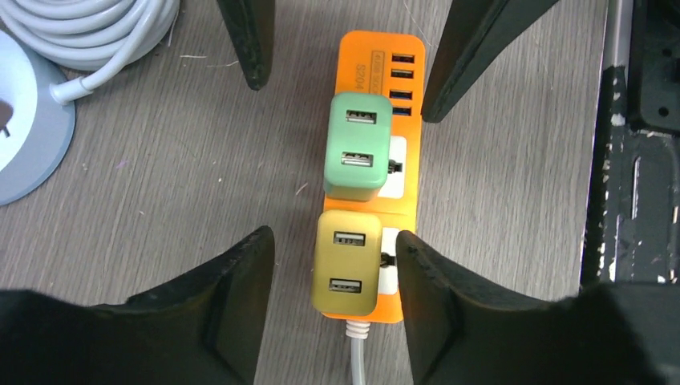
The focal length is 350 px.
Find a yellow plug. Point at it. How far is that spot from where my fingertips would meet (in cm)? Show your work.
Where the fingertips would meet: pixel (334, 236), depth: about 14.9 cm
Yellow plug: pixel (350, 228), depth: about 13.5 cm
Forward = object depth - fingertip depth = 13.5 - 14.9 = -1.4 cm
Right of the fingertips: about 0.7 cm
Down from the fingertips: about -0.5 cm
Total distance = sqrt(forward^2 + right^2 + down^2) = sqrt((-1.4)^2 + 0.7^2 + (-0.5)^2) = 1.6 cm
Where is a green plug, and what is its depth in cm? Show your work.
Location: (360, 122)
Edge pixels: (353, 200), (363, 93)
Apparent size = sqrt((363 - 353)^2 + (200 - 93)^2) = 107 px
Physical size: about 4.5 cm
Depth = focal length * physical size / apparent size = 350 * 4.5 / 107 = 14.7 cm
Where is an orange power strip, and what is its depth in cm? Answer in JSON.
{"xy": [381, 59], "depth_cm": 19.2}
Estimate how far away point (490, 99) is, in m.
0.22
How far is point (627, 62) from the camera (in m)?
0.23
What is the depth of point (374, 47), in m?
0.19
